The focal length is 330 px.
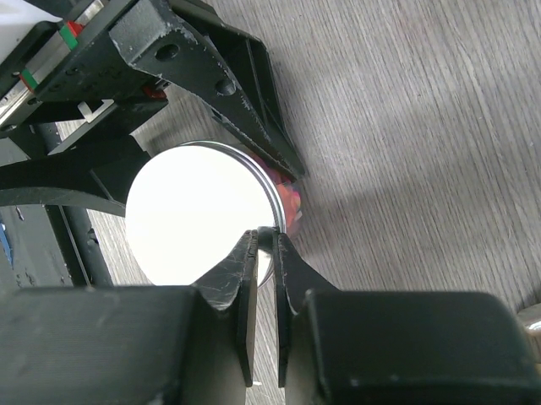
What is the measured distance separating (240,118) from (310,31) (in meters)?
0.084

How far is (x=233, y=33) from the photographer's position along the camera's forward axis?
0.147 meters

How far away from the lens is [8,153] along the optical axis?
0.277 m

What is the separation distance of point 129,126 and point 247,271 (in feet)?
0.468

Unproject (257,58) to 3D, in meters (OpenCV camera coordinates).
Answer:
(-0.008, -0.079, 0.182)

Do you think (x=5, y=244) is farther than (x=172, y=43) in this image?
Yes

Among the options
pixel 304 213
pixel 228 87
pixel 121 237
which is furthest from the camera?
pixel 121 237

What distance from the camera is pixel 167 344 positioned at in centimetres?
3.4

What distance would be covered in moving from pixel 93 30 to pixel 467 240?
0.198 meters

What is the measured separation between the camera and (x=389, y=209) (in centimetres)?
19.3

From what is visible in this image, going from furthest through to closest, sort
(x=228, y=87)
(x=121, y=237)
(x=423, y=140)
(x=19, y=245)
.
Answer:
1. (x=19, y=245)
2. (x=121, y=237)
3. (x=423, y=140)
4. (x=228, y=87)

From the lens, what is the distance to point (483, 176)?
0.176 m

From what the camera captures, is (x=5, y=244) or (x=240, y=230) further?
(x=5, y=244)

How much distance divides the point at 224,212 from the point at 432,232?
120 millimetres

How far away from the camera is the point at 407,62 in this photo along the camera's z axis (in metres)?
0.179

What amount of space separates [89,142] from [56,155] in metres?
0.023

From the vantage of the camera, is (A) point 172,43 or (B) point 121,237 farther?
(B) point 121,237

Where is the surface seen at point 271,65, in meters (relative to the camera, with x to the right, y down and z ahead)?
(0.000, -0.084, 0.203)

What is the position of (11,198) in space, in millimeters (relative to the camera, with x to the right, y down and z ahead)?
(-116, -2, 146)

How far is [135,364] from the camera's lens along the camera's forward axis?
0.033m

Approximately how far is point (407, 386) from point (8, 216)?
362mm

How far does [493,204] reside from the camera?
0.578 ft

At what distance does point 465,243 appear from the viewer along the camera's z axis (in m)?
0.183
